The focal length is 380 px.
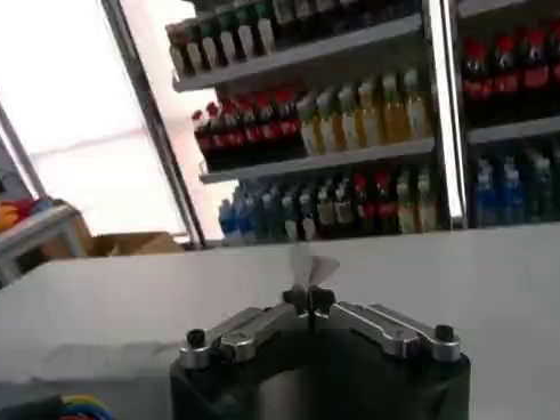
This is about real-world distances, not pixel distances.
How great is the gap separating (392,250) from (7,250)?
1183 millimetres

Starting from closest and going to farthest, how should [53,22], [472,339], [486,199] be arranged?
[472,339] → [486,199] → [53,22]

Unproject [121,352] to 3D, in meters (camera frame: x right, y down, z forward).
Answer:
(-0.192, 0.172, 0.463)

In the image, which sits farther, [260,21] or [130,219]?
[130,219]

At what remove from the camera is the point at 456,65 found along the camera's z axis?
97.0cm

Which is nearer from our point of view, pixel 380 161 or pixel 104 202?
pixel 380 161

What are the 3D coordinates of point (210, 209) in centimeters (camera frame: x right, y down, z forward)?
(-43.3, -0.3, 239.2)

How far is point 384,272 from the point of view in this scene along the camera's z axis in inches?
18.16

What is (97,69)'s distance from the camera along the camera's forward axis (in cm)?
227.4

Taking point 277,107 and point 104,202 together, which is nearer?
point 277,107

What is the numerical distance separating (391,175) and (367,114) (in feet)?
0.838

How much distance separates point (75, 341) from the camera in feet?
1.680

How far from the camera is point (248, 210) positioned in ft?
4.896

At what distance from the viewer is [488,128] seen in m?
1.058

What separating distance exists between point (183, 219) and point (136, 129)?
615 mm

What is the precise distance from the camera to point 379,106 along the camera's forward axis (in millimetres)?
1196

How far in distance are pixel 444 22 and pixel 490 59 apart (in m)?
0.248

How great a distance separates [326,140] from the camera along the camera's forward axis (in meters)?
1.290

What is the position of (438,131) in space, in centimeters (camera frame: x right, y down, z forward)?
(45.1, -22.2, 105.5)

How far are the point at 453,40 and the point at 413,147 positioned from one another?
32.5 centimetres

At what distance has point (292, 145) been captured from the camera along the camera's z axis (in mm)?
1379

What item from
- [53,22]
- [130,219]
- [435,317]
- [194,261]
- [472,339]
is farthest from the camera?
[130,219]

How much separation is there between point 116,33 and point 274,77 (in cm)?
107.2
